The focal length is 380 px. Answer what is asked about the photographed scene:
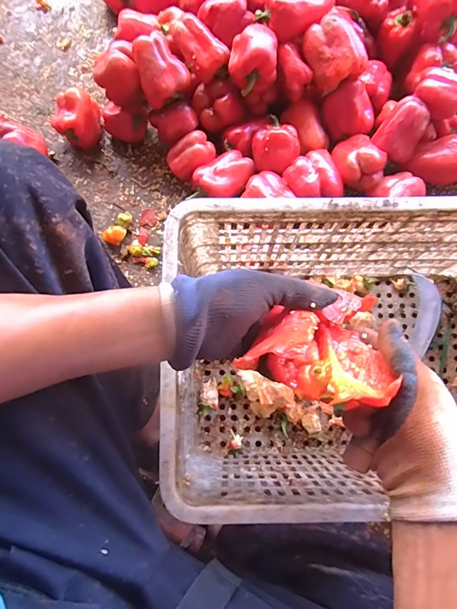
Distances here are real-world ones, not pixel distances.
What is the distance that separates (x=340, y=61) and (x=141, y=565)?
0.76 meters

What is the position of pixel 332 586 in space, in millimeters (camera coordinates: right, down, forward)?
(111, 300, 402)

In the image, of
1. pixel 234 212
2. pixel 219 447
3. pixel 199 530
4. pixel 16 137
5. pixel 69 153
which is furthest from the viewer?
pixel 69 153

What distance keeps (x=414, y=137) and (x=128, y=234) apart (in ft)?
1.79

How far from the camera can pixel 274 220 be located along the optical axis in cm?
46.9

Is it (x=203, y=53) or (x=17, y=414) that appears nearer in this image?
(x=17, y=414)

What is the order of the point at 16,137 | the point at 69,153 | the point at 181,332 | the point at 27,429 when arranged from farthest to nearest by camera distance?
the point at 69,153, the point at 16,137, the point at 27,429, the point at 181,332

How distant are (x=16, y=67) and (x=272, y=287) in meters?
0.94

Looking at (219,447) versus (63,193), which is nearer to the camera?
(63,193)

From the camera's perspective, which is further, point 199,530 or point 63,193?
point 199,530

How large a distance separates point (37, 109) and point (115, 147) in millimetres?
222

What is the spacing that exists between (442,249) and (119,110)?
2.114 ft

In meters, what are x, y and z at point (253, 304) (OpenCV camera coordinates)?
(0.021, 0.000, 0.313)

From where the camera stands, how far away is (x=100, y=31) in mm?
873

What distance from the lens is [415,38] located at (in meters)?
0.72

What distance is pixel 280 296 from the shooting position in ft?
1.06

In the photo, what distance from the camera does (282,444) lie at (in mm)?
653

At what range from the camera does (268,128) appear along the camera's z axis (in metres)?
0.70

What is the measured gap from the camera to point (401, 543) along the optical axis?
11.52 inches

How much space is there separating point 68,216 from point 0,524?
273mm

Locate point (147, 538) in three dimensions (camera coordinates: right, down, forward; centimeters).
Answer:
(-7.5, 21.6, 34.8)

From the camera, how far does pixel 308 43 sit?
0.66 meters

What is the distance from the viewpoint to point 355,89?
0.67 metres
